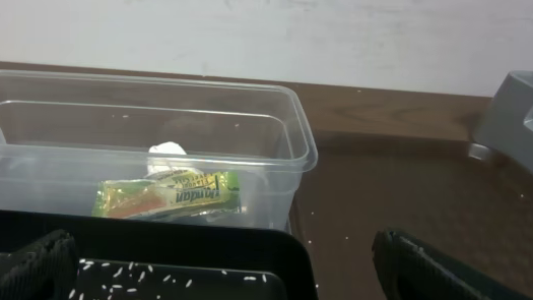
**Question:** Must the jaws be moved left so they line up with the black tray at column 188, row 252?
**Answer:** yes

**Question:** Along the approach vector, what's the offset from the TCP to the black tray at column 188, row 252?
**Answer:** For the fingertips to be even with the black tray at column 188, row 252, the arm must advance 12.8 cm.

